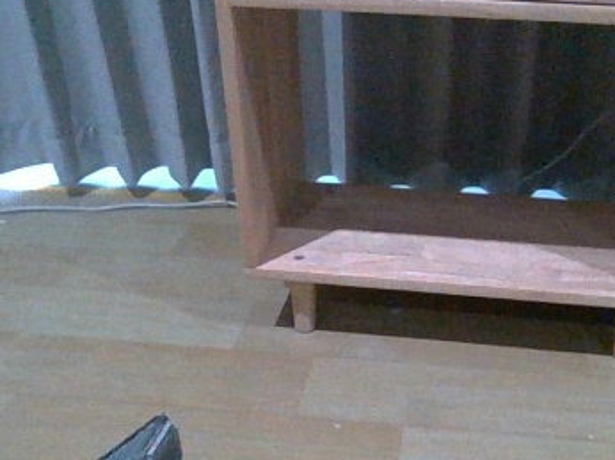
The z-distance from the camera to the wooden floor at (541, 396) is 0.856 meters.
From where the picture was taken, point (15, 304) is about 1.103 meters away.
Point (96, 158) is more remote from the camera than point (123, 299) by 0.169 meters.
Out of point (9, 441) and point (331, 27), closest to the camera is point (9, 441).
Depth-wise, of point (605, 4) and point (571, 96), the nearer is point (605, 4).
The direct distance between point (15, 304) and the wooden floor at (541, 396) works out to 0.772 meters.
